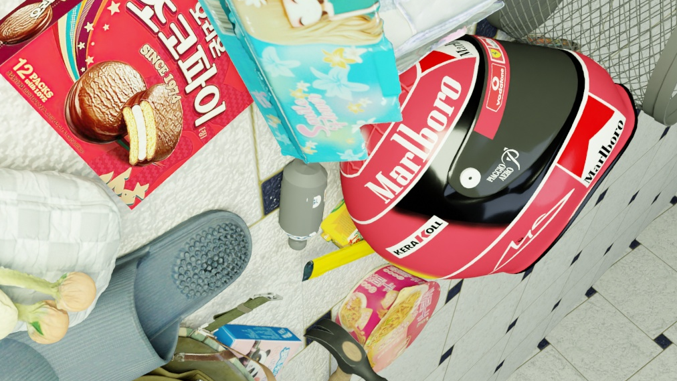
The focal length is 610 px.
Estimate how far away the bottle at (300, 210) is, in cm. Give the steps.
Edges: (306, 163), (295, 250)
Physical span ≈ 9.0 cm
Span in the image = sqrt((306 - 295)^2 + (250 - 163)^2) = 88 px
Depth = focal length * physical span / span in the image = 610 * 9.0 / 88 = 62.4 cm
